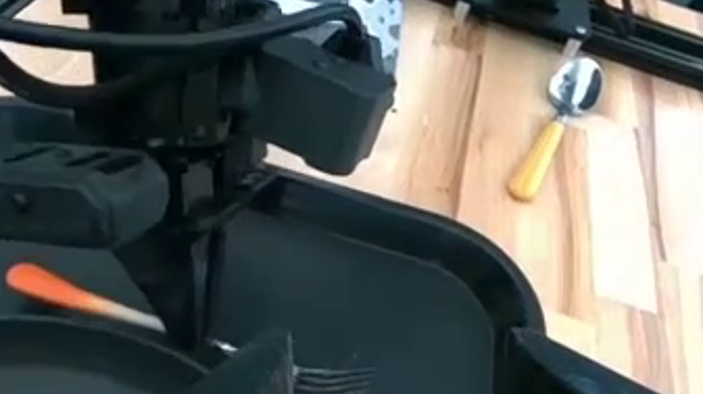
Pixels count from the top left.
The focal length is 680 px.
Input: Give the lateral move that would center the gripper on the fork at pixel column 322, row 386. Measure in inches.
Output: left by 0.8 inches
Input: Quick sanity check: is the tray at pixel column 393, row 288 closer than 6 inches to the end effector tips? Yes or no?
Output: no
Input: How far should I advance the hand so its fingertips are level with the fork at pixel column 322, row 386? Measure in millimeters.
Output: about 183 millimeters
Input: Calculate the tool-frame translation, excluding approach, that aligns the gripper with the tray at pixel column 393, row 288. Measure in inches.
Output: right by 0.6 inches, down by 4.0 inches
